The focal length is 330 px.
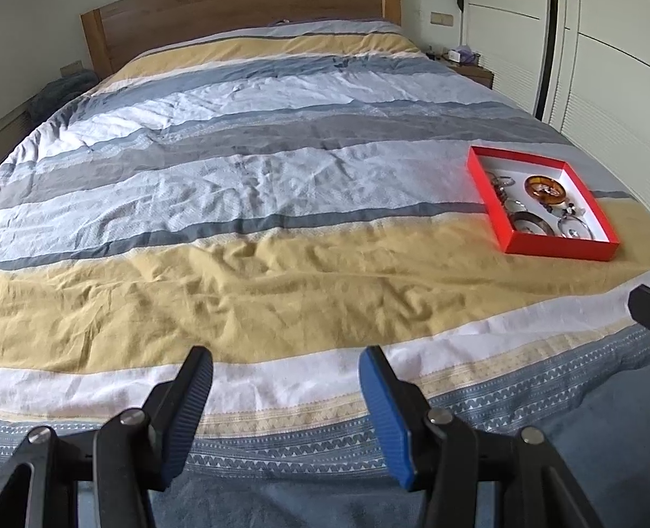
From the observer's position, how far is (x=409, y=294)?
323 mm

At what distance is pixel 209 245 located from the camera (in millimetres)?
369

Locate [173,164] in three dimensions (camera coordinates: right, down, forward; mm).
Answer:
(-263, -177, 521)

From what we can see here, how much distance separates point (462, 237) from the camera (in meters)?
0.381

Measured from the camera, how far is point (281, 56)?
119.8 cm

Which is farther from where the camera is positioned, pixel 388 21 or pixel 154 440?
pixel 388 21

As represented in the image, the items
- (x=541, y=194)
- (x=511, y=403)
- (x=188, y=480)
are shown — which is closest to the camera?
(x=188, y=480)

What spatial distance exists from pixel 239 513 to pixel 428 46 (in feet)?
7.820

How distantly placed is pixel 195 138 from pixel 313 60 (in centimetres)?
78.2

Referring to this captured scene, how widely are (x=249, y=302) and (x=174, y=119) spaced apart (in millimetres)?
642

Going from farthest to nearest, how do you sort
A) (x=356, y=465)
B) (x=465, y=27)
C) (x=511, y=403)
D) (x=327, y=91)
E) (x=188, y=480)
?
(x=465, y=27), (x=327, y=91), (x=511, y=403), (x=356, y=465), (x=188, y=480)

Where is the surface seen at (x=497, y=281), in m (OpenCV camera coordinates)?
(0.191, 0.018, 0.331)

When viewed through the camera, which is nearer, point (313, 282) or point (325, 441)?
point (325, 441)

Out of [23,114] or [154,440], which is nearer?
[154,440]

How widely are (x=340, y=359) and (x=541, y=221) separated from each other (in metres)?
0.357

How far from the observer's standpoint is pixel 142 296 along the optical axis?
30.9 centimetres

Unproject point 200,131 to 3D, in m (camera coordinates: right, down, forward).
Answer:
(-0.258, -0.282, 0.627)

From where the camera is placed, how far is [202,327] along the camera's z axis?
0.290 m

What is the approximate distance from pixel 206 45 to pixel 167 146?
3.393ft

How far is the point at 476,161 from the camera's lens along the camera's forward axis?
1.476 ft

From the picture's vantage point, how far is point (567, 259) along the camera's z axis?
14.02 inches

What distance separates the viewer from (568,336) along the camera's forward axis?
0.259 m

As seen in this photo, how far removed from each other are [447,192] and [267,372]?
0.346 meters
